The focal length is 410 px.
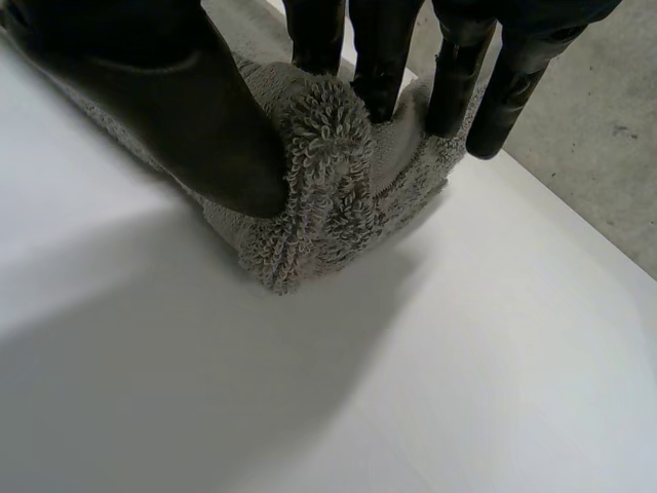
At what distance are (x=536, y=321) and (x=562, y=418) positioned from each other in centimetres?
8.3

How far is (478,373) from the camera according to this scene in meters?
0.30

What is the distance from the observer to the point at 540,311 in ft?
1.23

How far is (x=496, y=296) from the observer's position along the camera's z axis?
0.36m

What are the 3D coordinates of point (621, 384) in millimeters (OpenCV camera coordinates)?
(270, 129, 364)

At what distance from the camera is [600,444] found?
31.5cm

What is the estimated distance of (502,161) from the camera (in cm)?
54.2

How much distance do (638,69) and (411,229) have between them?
1.224 ft

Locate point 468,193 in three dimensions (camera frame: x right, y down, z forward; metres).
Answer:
(0.158, -0.055, 0.445)

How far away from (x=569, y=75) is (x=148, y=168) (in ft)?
1.71

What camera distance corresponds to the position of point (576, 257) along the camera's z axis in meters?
0.47

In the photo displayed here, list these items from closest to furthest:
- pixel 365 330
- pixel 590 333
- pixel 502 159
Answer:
1. pixel 365 330
2. pixel 590 333
3. pixel 502 159

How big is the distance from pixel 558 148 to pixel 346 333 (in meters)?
0.45

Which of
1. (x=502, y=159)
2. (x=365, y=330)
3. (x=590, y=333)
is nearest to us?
(x=365, y=330)

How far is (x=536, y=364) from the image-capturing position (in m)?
0.33

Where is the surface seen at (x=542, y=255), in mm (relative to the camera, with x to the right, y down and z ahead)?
(235, 13, 435)

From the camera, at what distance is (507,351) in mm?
325

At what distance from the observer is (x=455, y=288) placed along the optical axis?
0.34 metres

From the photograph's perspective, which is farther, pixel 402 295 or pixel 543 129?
pixel 543 129

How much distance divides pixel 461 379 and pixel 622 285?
324mm

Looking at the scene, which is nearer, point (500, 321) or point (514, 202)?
point (500, 321)

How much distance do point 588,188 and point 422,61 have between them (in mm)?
295

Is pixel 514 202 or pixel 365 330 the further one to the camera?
pixel 514 202
